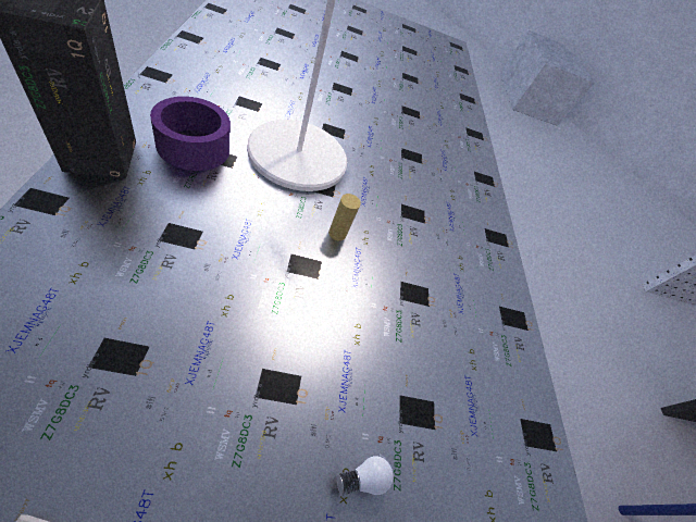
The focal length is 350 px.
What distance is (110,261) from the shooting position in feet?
1.26

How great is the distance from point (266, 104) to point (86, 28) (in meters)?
0.33

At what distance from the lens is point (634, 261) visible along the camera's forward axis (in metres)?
2.08

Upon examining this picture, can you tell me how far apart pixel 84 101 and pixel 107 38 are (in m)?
0.07

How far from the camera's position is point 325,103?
682 mm

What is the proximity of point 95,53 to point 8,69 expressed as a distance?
1.85 metres

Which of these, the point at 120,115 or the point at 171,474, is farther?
the point at 120,115

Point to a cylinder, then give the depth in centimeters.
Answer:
[344, 216], 45.5 centimeters

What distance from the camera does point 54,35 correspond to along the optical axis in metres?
0.31

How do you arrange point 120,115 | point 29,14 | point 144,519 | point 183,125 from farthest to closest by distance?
point 183,125 > point 120,115 > point 29,14 > point 144,519

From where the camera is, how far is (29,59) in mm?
326

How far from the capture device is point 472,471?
0.37 metres

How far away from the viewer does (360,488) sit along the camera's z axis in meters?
0.31

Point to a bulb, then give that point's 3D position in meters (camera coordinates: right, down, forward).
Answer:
(367, 477), at (0.017, 0.192, 0.313)

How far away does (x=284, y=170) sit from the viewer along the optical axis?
524mm

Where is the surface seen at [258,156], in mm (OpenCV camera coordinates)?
(-134, -156, 525)

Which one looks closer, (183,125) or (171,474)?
(171,474)

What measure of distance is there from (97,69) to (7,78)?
1788mm

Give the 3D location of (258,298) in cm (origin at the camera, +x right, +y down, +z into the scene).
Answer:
(-10.4, 4.4, 41.0)
